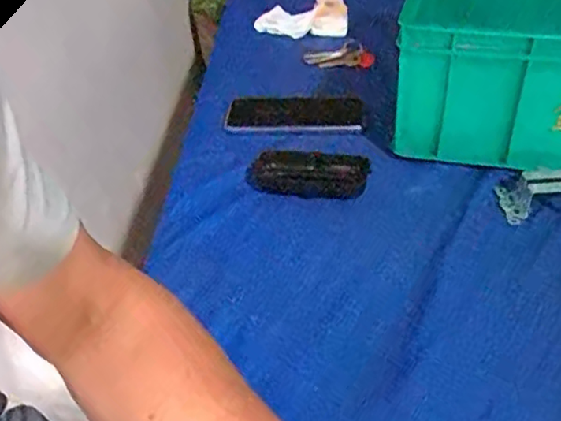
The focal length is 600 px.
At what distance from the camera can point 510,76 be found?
56.5 cm

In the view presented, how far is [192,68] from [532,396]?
1396mm

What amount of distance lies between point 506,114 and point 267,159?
0.250 metres

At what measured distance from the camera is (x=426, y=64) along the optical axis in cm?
58.0

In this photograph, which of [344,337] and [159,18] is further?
[159,18]

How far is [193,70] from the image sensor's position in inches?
67.82

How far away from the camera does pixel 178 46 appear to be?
171.2 cm

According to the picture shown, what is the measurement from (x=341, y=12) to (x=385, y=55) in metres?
0.156

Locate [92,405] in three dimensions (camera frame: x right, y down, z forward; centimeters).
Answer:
(-11.4, 11.9, 36.3)

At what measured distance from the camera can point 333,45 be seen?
91.7 cm

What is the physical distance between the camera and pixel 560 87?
1.811 ft

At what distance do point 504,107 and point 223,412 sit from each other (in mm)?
424

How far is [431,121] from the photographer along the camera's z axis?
0.610 meters

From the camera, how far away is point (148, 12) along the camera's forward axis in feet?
5.729

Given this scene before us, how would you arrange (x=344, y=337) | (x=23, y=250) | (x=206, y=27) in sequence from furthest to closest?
(x=206, y=27), (x=344, y=337), (x=23, y=250)

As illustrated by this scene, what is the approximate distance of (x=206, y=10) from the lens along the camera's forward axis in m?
1.697

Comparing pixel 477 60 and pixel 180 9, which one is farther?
pixel 180 9

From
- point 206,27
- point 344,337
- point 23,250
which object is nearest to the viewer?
point 23,250

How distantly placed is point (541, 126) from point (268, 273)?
0.323 meters

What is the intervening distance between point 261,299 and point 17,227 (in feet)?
1.237

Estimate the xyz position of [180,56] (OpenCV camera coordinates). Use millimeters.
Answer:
(-286, -441, 1714)

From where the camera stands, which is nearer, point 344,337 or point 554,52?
point 554,52

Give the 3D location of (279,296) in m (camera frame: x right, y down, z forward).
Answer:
(-0.001, 0.095, 0.663)
